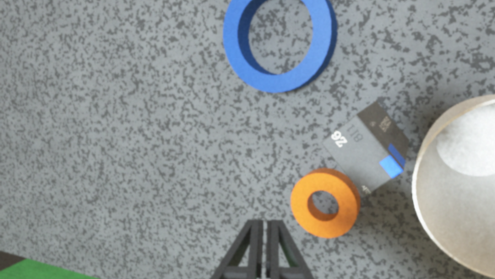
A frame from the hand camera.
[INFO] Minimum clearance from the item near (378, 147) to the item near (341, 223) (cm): 4
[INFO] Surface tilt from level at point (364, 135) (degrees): 1
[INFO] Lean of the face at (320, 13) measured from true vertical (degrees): 90
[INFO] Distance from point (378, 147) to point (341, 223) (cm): 13
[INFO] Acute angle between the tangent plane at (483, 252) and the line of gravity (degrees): 3
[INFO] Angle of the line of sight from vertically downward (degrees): 30
